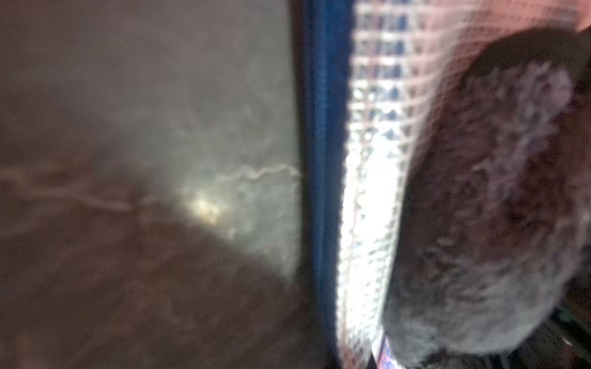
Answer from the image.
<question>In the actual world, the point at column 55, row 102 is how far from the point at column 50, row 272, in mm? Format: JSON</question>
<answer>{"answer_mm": 19}</answer>
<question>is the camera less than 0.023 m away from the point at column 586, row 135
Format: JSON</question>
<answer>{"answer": false}</answer>
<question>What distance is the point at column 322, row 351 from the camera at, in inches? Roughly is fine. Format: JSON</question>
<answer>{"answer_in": 4}</answer>
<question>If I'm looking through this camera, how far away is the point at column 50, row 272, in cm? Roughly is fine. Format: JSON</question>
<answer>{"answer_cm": 4}</answer>
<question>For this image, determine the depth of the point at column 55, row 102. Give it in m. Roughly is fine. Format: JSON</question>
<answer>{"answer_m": 0.04}</answer>
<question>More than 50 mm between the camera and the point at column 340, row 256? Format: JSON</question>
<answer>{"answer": true}</answer>
